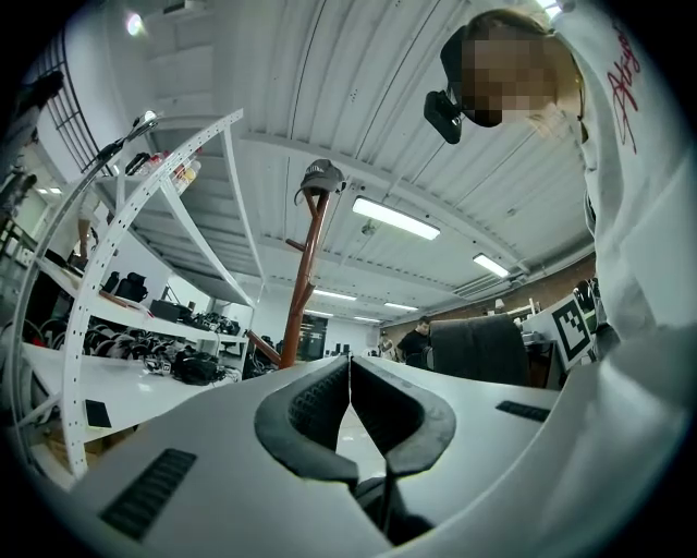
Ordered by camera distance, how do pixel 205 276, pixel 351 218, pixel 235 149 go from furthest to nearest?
1. pixel 351 218
2. pixel 235 149
3. pixel 205 276

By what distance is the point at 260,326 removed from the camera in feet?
16.747

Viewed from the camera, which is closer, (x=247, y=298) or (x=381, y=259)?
(x=247, y=298)

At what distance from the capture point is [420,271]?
3614 millimetres

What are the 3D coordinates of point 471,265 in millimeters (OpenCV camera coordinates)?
(2676, -278, 3095)

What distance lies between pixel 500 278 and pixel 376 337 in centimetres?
391.1

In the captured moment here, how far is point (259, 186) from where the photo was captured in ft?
6.457

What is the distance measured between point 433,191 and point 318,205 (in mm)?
1981

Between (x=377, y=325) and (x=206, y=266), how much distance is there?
5046 mm

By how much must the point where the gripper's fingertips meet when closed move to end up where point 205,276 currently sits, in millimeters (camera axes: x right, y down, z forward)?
(-1126, -68, 944)

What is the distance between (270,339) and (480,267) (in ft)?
20.852

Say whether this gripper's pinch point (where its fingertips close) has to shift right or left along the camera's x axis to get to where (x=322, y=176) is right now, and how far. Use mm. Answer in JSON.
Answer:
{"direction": "left", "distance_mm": 84}

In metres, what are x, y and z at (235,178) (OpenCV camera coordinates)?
(-0.652, -0.582, 0.761)

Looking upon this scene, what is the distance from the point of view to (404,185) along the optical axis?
1682 mm

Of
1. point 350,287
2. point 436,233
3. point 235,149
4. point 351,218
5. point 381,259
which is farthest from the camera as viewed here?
point 350,287

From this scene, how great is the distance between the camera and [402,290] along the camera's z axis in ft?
14.880

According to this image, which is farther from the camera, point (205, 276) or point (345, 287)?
point (345, 287)

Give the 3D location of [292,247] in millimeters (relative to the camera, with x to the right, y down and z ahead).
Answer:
(-1103, -600, 3143)

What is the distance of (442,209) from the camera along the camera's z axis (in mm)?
1811

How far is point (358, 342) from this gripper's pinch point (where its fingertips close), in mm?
5215

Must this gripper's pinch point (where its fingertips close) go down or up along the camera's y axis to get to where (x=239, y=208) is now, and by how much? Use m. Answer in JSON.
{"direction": "up", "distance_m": 0.525}

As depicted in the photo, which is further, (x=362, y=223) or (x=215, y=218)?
(x=362, y=223)

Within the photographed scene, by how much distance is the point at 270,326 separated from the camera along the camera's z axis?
5.167 meters

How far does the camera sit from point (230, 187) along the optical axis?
0.811m

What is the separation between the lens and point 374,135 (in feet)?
4.349

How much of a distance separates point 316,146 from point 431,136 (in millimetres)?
1180

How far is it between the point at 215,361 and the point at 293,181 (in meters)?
2.273
